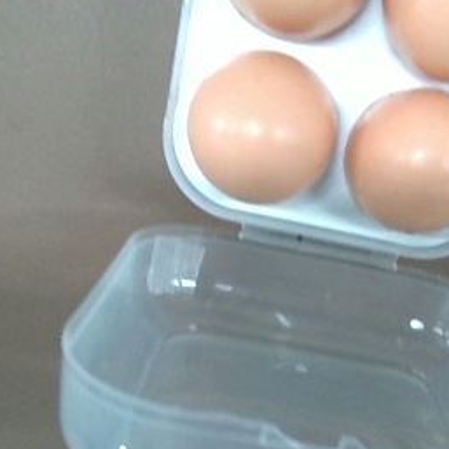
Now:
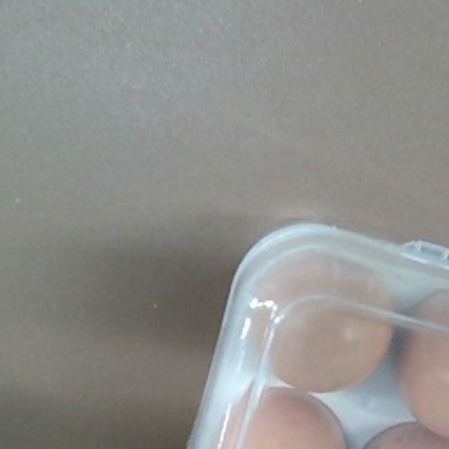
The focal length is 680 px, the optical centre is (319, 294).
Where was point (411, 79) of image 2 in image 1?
out of view
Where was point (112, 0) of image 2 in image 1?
out of view
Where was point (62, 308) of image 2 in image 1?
out of view
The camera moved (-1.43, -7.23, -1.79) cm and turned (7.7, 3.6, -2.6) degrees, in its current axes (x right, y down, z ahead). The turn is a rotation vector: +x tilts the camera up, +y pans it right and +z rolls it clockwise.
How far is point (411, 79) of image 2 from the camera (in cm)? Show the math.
Same point in image 1: out of view, so can't triangulate
Depth by eye ≈ 22.0 cm
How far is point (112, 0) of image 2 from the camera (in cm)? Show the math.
Same point in image 1: out of view, so can't triangulate
Depth by eye ≈ 20.6 cm
